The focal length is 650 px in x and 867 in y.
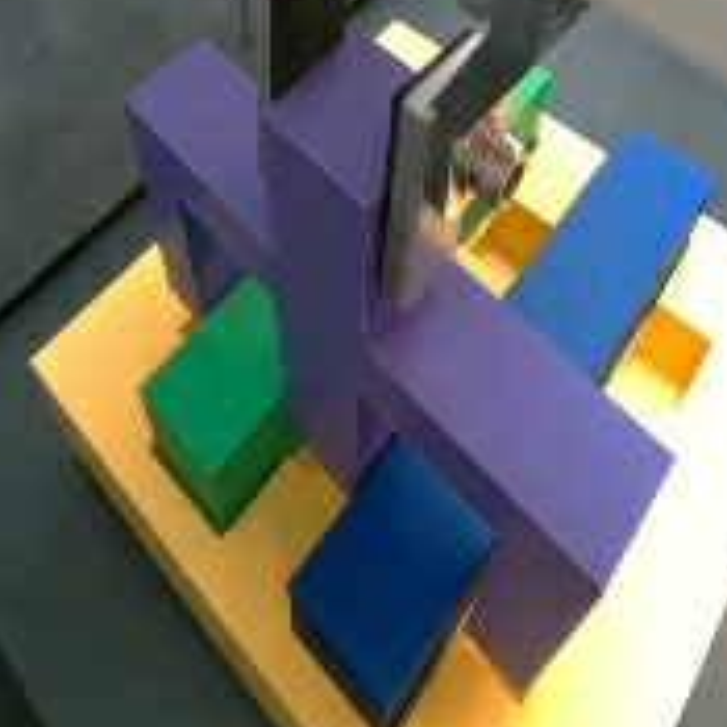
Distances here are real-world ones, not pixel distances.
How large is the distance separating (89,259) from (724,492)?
0.30 meters

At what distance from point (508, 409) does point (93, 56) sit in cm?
29.5

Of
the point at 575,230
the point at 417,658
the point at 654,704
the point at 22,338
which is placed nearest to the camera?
the point at 417,658

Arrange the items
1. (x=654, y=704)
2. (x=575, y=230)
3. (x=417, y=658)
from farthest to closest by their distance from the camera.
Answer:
(x=575, y=230) > (x=654, y=704) > (x=417, y=658)

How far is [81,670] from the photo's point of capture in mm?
248

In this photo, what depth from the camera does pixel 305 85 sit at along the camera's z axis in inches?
5.47

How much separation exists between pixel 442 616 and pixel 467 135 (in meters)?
0.11

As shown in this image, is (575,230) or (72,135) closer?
(575,230)

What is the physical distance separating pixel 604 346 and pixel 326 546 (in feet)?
0.35

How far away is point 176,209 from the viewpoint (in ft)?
0.64

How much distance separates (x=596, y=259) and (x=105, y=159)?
0.836 feet

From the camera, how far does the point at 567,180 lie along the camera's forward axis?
0.30 meters

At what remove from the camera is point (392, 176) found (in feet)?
0.40

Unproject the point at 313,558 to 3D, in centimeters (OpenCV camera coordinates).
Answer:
(-1.5, 4.2, 18.7)

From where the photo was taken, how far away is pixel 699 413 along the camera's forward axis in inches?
9.66

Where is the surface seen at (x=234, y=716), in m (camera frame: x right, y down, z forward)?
(-0.049, 0.099, 0.243)

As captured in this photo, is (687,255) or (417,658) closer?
(417,658)

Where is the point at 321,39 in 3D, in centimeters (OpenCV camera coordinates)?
(-0.9, -5.3, 14.0)

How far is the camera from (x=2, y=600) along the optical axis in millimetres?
259

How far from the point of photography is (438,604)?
0.18 m

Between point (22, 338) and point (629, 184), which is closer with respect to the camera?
point (629, 184)

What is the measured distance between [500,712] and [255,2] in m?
0.16

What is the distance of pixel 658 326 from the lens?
274 millimetres
